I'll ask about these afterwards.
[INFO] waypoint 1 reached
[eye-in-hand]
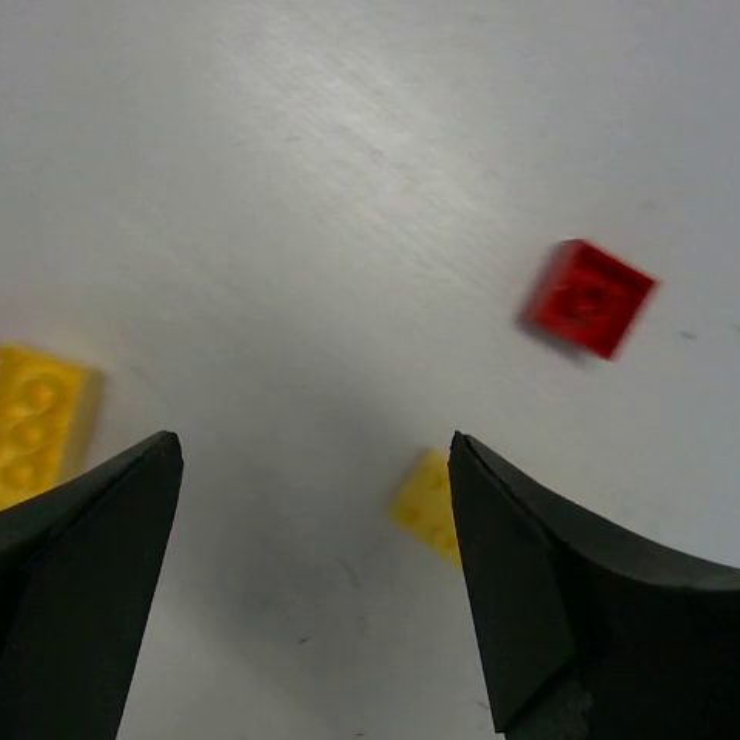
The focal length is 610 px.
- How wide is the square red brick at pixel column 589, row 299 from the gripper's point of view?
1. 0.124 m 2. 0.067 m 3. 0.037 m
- 3.
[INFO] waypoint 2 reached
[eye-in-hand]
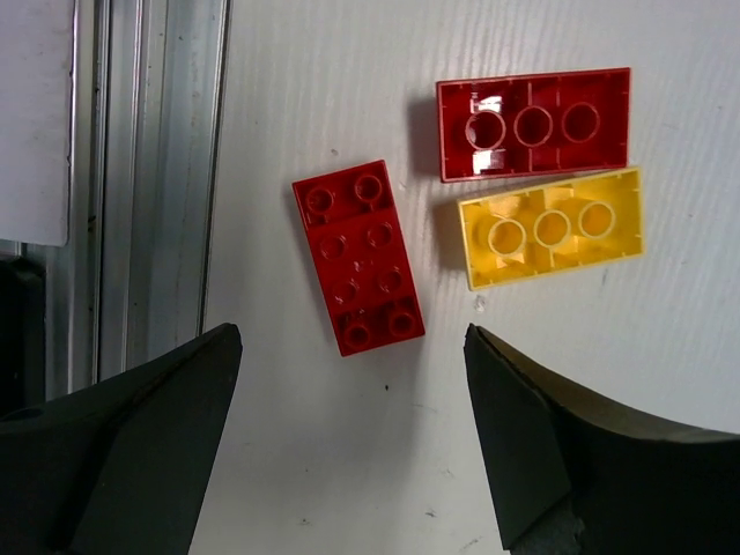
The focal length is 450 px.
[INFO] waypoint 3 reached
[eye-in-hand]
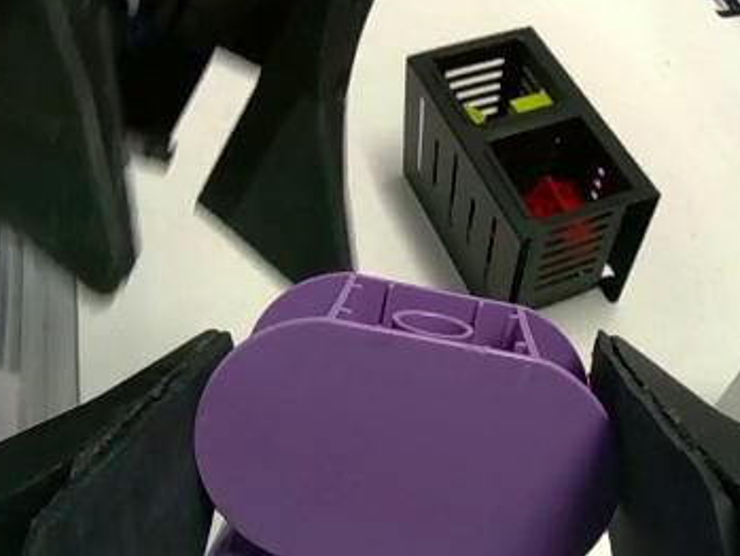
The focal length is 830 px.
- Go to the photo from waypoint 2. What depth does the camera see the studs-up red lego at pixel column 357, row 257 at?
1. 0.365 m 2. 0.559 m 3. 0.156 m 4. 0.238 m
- 3.
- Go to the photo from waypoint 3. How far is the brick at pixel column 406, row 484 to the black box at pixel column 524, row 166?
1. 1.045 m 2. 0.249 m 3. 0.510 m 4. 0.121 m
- 3.
